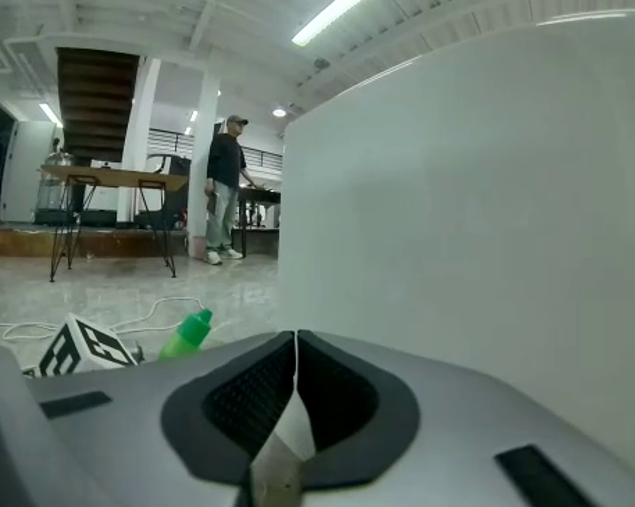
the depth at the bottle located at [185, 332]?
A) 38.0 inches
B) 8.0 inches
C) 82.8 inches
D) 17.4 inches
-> B
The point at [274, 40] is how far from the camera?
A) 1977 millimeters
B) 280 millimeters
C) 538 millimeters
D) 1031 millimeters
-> A
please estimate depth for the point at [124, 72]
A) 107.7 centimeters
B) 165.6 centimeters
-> B
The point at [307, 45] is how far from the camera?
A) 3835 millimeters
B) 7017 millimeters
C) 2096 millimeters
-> C
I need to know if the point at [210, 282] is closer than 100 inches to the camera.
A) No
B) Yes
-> B
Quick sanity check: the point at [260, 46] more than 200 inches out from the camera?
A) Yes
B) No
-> B
